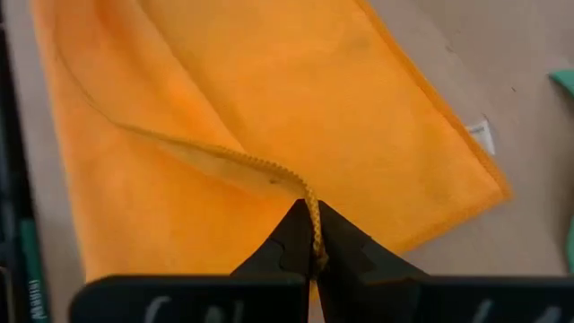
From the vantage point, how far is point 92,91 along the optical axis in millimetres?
204

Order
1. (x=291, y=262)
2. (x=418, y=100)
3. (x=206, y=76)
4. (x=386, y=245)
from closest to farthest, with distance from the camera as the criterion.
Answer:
(x=291, y=262) → (x=386, y=245) → (x=418, y=100) → (x=206, y=76)

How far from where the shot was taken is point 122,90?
201 mm

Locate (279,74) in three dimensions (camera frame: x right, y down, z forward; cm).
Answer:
(-0.5, -5.7, 18.9)

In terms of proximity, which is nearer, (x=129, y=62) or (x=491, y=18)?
(x=491, y=18)

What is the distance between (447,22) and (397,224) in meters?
0.134

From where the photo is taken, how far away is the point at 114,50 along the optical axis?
21.2 cm

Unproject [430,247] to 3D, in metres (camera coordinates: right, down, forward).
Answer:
(0.073, 0.044, 0.149)

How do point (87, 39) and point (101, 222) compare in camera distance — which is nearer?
point (101, 222)

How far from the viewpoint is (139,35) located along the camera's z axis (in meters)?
0.214

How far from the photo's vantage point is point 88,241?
17.4 cm

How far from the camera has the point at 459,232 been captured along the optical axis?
149 millimetres

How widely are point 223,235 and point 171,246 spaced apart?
0.031 m

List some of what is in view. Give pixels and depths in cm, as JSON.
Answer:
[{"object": "small white tag", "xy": [482, 136], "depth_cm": 16.1}]

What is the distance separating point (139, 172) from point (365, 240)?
0.158 metres

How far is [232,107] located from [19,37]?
20.5 cm

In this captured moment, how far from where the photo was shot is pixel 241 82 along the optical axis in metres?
0.191

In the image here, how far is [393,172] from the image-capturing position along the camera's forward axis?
0.158m
